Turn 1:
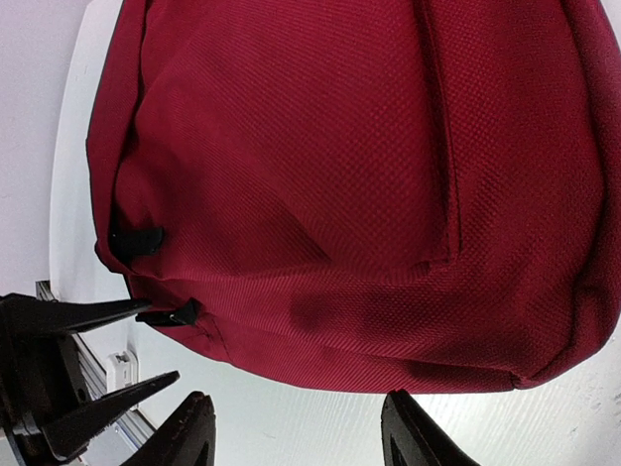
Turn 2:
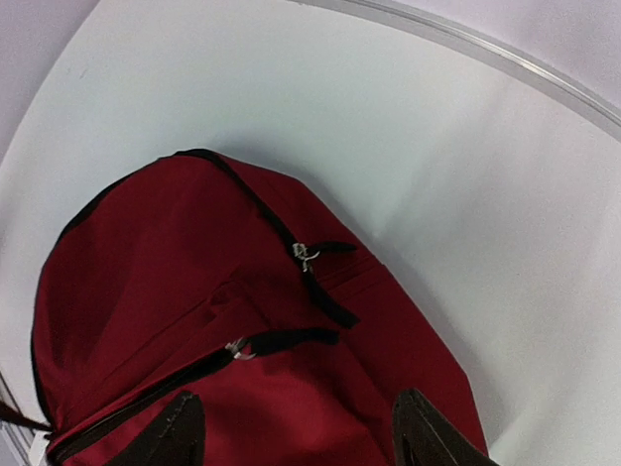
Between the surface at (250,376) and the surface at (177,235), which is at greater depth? the surface at (177,235)
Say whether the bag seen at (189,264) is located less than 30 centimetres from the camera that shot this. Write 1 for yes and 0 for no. 1
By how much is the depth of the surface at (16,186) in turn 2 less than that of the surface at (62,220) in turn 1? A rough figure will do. 14 centimetres
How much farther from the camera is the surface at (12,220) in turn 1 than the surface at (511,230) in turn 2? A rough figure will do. 35 centimetres
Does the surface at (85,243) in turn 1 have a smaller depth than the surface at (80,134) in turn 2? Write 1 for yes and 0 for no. 0
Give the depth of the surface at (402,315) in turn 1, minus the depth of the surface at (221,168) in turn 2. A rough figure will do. -14 centimetres
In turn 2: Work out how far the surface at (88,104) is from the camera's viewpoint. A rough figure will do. 40 centimetres
